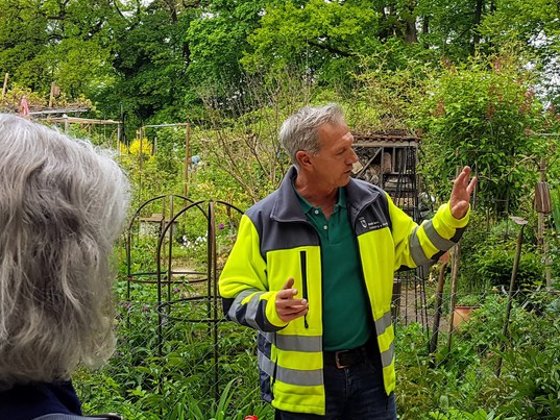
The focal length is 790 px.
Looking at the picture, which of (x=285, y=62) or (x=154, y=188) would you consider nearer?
(x=154, y=188)

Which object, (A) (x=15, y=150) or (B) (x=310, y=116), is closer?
(A) (x=15, y=150)

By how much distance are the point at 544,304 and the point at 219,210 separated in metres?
4.85

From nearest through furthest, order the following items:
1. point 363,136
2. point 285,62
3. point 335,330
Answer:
point 335,330, point 363,136, point 285,62

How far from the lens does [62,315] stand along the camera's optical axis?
3.72 feet

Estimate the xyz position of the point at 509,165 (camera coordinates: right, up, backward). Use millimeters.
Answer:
(2062, 402, -6929)

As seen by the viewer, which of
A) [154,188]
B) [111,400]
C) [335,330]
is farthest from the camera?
[154,188]

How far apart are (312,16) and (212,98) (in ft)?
19.2

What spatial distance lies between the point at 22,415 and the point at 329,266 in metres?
2.14

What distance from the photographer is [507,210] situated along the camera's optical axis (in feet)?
23.6

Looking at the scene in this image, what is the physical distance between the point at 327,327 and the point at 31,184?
2073 millimetres

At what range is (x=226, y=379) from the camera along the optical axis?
15.3 feet

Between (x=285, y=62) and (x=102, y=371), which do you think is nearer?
(x=102, y=371)

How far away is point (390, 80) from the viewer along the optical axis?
1454 centimetres

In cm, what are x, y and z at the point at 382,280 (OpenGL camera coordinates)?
(41, -29, -318)

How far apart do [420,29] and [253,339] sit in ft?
67.1

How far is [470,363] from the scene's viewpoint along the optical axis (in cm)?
534

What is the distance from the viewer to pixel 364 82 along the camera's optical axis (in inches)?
671

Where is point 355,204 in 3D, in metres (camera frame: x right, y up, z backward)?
(0.31, 0.02, -3.24)

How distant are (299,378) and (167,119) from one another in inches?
1016

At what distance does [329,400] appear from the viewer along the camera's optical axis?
123 inches

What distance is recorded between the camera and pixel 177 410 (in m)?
4.02

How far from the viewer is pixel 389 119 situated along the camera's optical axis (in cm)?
1157
